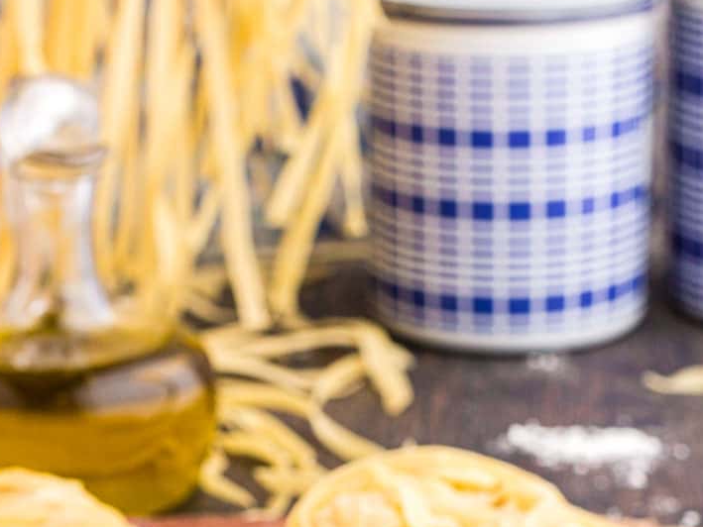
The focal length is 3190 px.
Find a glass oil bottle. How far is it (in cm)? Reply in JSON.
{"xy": [61, 343], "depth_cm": 118.0}
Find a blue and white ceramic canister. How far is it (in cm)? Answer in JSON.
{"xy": [513, 138], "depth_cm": 136.6}
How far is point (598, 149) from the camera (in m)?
1.377
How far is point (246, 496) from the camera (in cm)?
124.3
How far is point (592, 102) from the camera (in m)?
1.367
